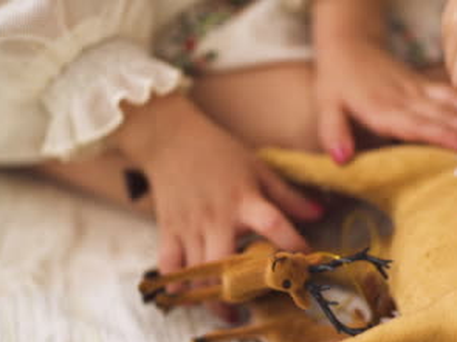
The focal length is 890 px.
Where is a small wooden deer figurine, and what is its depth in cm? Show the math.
Pixel: (279, 279)
Edges: (143, 282), (384, 285)
Size in the image = sqrt((384 - 143)^2 + (285 - 282)^2) = 241 px
Physical size: about 11.8 cm
Depth = focal length * physical size / size in the image = 890 * 11.8 / 241 = 43.6 cm
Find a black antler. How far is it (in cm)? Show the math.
Pixel: (353, 259)
Edges: (310, 266), (391, 260)
Size in the image = sqrt((391 - 310)^2 + (266 - 260)^2) = 81 px
Physical size: about 3.7 cm
Depth = focal length * physical size / size in the image = 890 * 3.7 / 81 = 40.7 cm
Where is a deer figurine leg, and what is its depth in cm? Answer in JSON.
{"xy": [220, 339], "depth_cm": 48.4}
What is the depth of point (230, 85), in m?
0.597
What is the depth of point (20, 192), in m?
0.593
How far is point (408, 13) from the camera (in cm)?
64.5
